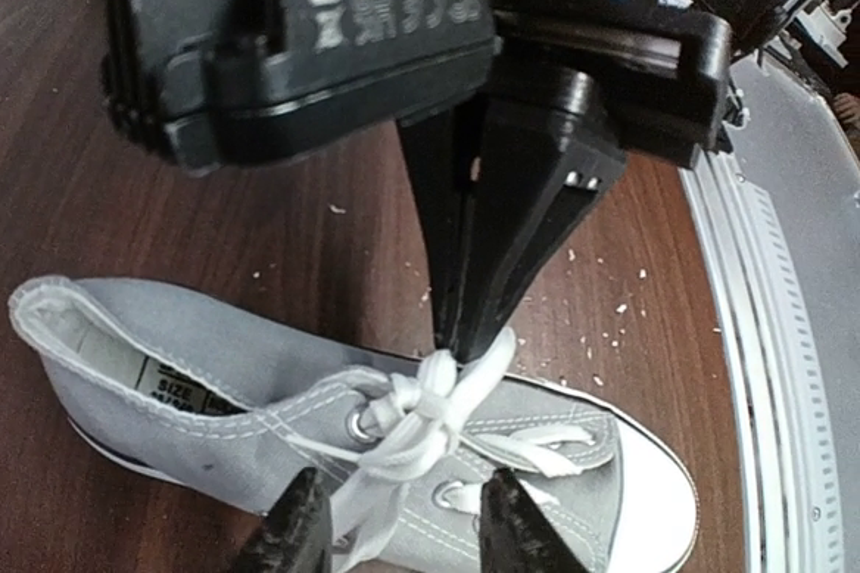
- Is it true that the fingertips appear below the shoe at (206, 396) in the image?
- Yes.
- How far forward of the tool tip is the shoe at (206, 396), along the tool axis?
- Looks like 4.2 centimetres.
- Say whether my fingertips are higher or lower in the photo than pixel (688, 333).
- The fingertips are lower in the photo.
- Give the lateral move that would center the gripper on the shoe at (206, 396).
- Looks like 6.1 centimetres left.
